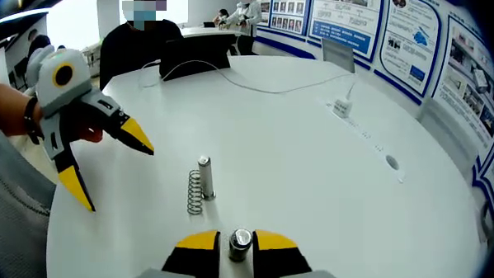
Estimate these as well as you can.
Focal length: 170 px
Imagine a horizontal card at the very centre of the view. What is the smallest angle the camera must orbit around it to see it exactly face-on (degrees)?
51
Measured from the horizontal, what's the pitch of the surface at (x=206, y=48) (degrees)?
64
